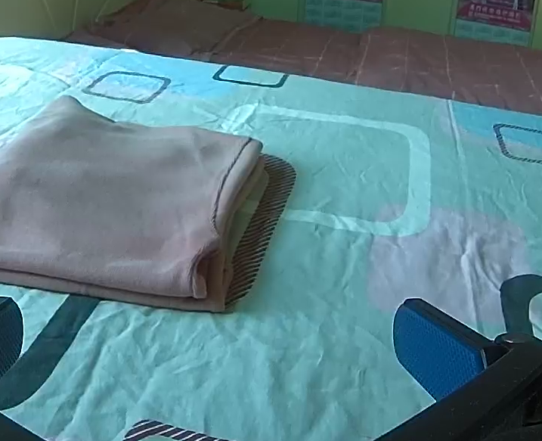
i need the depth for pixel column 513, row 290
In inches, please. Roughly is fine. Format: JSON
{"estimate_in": 18}
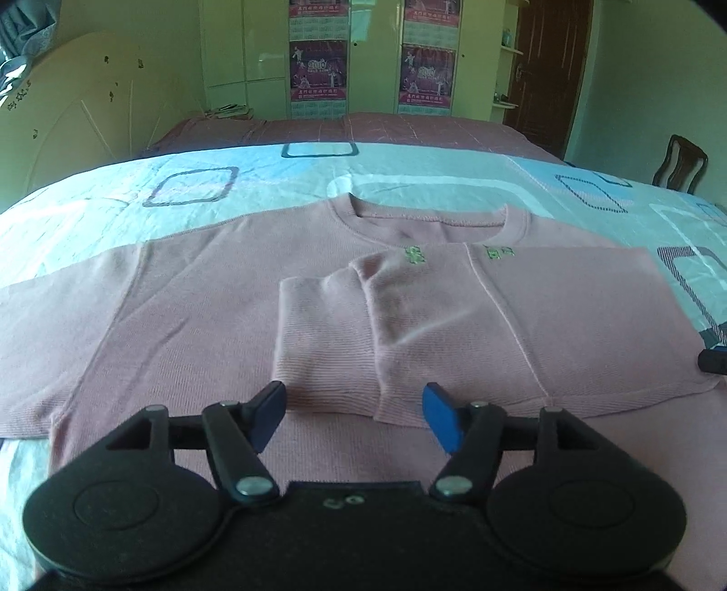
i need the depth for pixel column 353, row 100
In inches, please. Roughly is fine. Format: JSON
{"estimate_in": 79}
